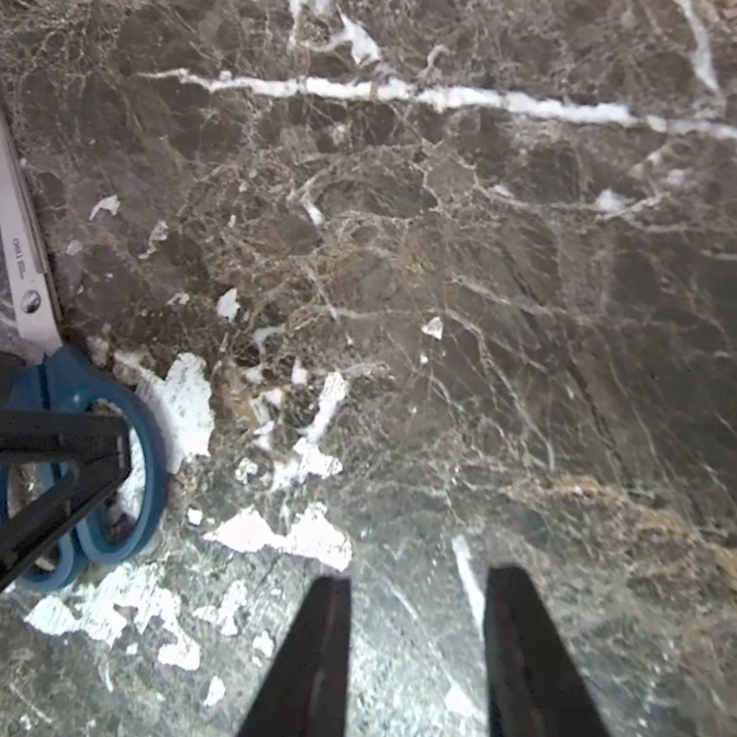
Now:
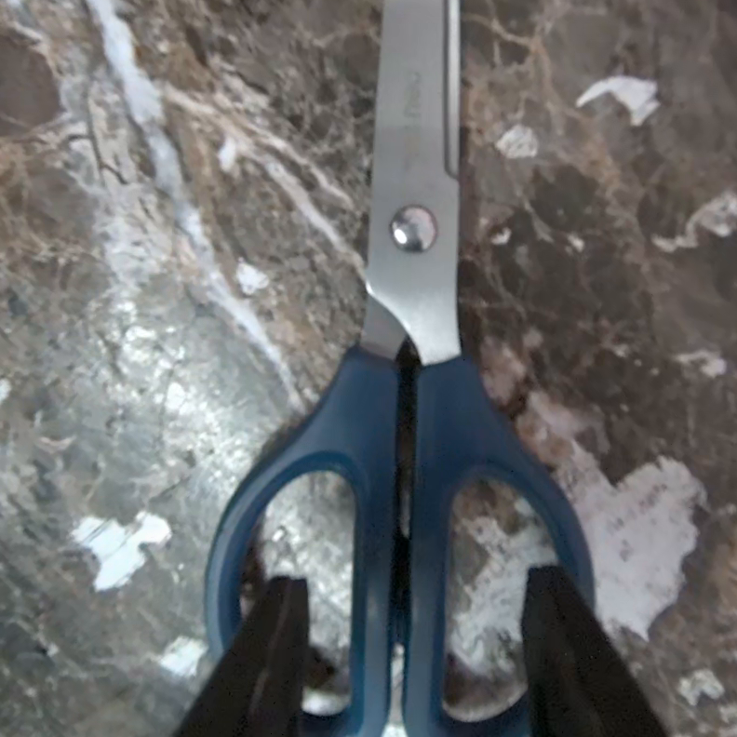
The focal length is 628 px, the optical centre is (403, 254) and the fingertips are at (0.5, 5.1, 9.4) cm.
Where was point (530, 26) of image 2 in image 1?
[64, 200]
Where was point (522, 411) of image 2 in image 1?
[113, 364]
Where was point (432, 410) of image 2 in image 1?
[55, 385]
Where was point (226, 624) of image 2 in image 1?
out of view
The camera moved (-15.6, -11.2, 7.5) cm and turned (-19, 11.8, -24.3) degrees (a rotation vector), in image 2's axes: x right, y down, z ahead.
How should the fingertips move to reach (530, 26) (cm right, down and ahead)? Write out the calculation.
Match in image 1: (64, 200)
Lens distortion: small
Without the rotation = (64, 200) rotated by (19, -11.8, 24.3) degrees = (-68, -265)
Shift in x = -68 - 530 = -598 px
Pixels from centre = -68 - 403 = -471 px
Depth = (focal length * move right - pixels from centre * move ahead) / shift = (628 * (-15.6) - (-471) * 7.5) / (-598) = (-9796.8 - (-3532.5)) / (-598) = -6264.3 / (-598) = 10.5 cm
Right of the camera ~ 2.1 cm
Down from the camera ~ -3.6 cm
Offset = (right, down, depth) - fingertips = (2.1, -3.6, 10.5) - (0.5, 5.1, 9.4) = (1.6, -8.7, 1.1) cm
Between the fingers? no
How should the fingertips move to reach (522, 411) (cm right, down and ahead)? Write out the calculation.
Match in image 1: (113, 364)
Lens distortion: small
Without the rotation = (113, 364) rotated by (19, -11.8, 24.3) degrees = (-50, -23)
Shift in x = -50 - 522 = -572 px
Pixels from centre = -50 - 403 = -453 px
Depth = (focal length * move right - pixels from centre * move ahead) / shift = (628 * (-15.6) - (-453) * 7.5) / (-572) = (-9796.8 - (-3397.5)) / (-572) = -6399.3 / (-572) = 11.2 cm
Right of the camera ~ 2.1 cm
Down from the camera ~ 2.6 cm
Offset = (right, down, depth) - fingertips = (2.1, 2.6, 11.2) - (0.5, 5.1, 9.4) = (1.6, -2.5, 1.8) cm
Between the fingers? no
